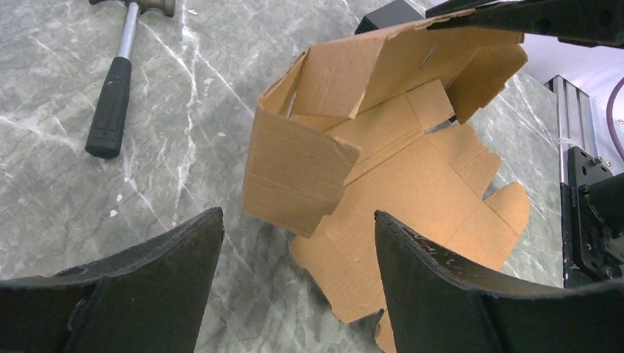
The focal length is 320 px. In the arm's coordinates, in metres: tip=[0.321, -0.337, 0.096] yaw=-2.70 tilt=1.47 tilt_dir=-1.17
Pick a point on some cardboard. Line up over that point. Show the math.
Cardboard: pixel (345, 158)
Spot straight below the gripper: (261, 264)
Error right in the image ≈ 0.013 m
Error up in the image ≈ 0.019 m
Image right, in the arm's axes = (cos(yaw), sin(yaw)) = (cos(-2.70), sin(-2.70)) = (-0.904, -0.427)
Image up, in the arm's axes = (-sin(yaw), cos(yaw)) = (0.427, -0.904)
Move = error right × image right + error up × image up = 0.013 × (-0.904, -0.427) + 0.019 × (0.427, -0.904) = (-0.004, -0.023) m
Goal = tip + move = (0.321, -0.337) + (-0.004, -0.023) = (0.317, -0.360) m
Length of the move = √((-0.004)² + (-0.023)²) = 0.023 m
Lined up before the move (within 0.02 m)? 0.023 ≥ 0.02, so no
